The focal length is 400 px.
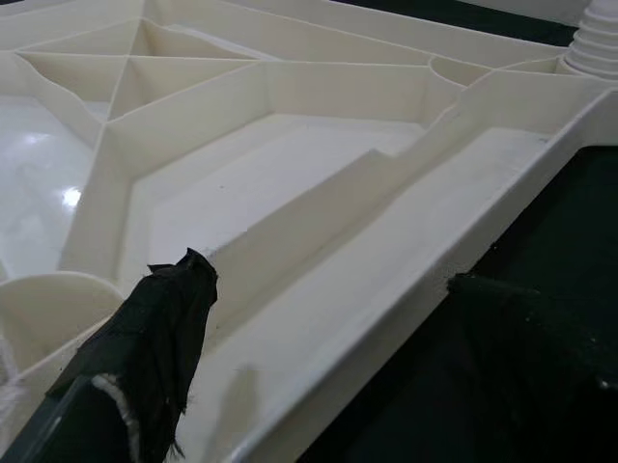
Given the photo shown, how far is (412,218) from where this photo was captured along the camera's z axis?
16.2cm

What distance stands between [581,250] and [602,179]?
52 millimetres

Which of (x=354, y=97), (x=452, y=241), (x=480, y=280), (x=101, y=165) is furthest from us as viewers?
(x=354, y=97)

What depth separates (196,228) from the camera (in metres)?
0.176

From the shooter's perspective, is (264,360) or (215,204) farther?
(215,204)

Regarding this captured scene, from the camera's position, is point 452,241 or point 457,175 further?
point 457,175

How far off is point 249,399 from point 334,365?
0.098 feet

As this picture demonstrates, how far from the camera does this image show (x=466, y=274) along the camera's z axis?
3.87 inches

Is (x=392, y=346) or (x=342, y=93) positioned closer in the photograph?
(x=392, y=346)

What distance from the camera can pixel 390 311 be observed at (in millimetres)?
108

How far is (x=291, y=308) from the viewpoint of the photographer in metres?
0.136

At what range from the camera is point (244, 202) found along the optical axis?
0.188m

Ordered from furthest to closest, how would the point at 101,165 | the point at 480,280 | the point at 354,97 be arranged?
the point at 354,97
the point at 101,165
the point at 480,280

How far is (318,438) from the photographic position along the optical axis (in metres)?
0.108

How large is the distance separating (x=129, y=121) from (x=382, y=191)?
129 mm

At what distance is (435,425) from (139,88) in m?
0.246

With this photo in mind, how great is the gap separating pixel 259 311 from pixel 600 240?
0.455 feet

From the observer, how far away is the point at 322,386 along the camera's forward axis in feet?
0.322

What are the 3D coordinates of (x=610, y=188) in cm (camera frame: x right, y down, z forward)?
(14.0, -2.0, 17.7)

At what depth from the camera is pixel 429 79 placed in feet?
0.694

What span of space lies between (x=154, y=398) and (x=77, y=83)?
0.877 ft

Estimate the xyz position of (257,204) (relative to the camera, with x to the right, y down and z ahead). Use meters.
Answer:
(-0.024, -0.013, 0.186)

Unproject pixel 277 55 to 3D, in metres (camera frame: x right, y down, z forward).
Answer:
(-0.023, -0.138, 0.304)
